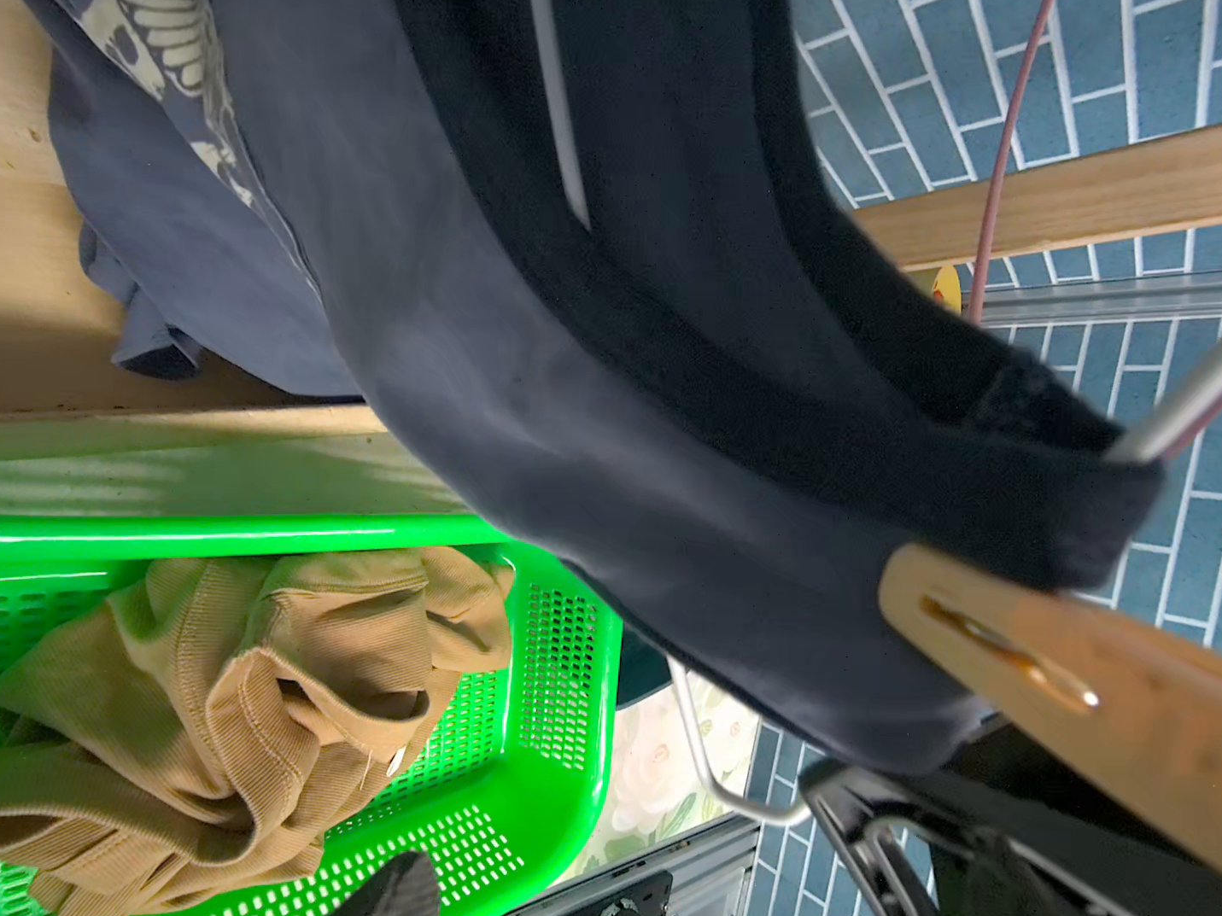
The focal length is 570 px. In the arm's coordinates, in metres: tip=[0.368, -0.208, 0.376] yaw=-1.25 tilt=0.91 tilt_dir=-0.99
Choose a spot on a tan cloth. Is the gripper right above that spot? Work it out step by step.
Tan cloth: at (217, 713)
Where the gripper would land: (231, 548)
Error right in the image ≈ -0.020 m
Error up in the image ≈ -0.065 m
Image right, in the arm's axes = (cos(yaw), sin(yaw)) = (cos(-1.25), sin(-1.25)) = (0.315, -0.949)
Image up, in the arm's axes = (-sin(yaw), cos(yaw)) = (0.949, 0.315)
Move = error right × image right + error up × image up = -0.020 × (0.315, -0.949) + (-0.065) × (0.949, 0.315) = (-0.068, -0.001) m
Target = tip + move = (0.368, -0.208) + (-0.068, -0.001) = (0.300, -0.209) m
Length of the move = √((-0.068)² + (-0.001)²) = 0.068 m
Lined up (within 0.02 m)? 0.068 ≥ 0.02, so no
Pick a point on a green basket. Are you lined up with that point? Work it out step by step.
Green basket: at (496, 802)
Where the gripper would land: (231, 548)
Error right in the image ≈ 0.146 m
Error up in the image ≈ -0.250 m
Image right, in the arm's axes = (cos(yaw), sin(yaw)) = (cos(-1.25), sin(-1.25)) = (0.315, -0.949)
Image up, in the arm's axes = (-sin(yaw), cos(yaw)) = (0.949, 0.315)
Move = error right × image right + error up × image up = 0.146 × (0.315, -0.949) + (-0.250) × (0.949, 0.315) = (-0.191, -0.217) m
Target = tip + move = (0.368, -0.208) + (-0.191, -0.217) = (0.177, -0.425) m
Length of the move = √((-0.191)² + (-0.217)²) = 0.289 m
Lined up (within 0.02 m)? 0.289 ≥ 0.02, so no
